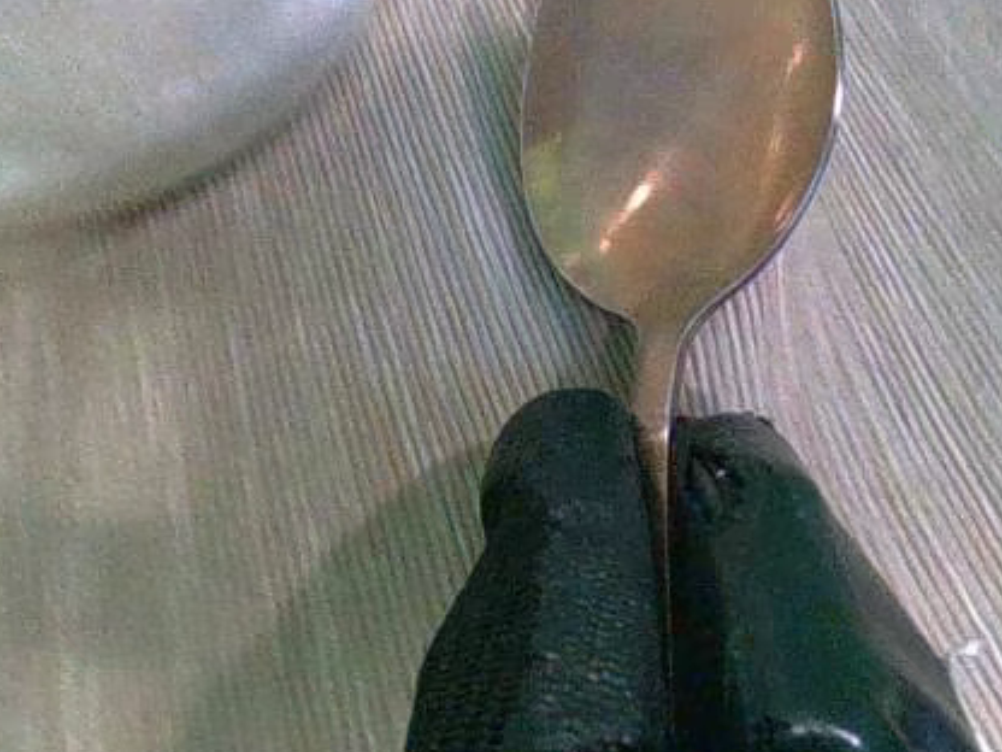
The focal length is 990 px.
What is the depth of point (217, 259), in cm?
13.1
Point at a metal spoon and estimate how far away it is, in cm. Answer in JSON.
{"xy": [680, 63], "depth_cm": 11.2}
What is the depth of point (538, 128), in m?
0.116
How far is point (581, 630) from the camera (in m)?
0.063
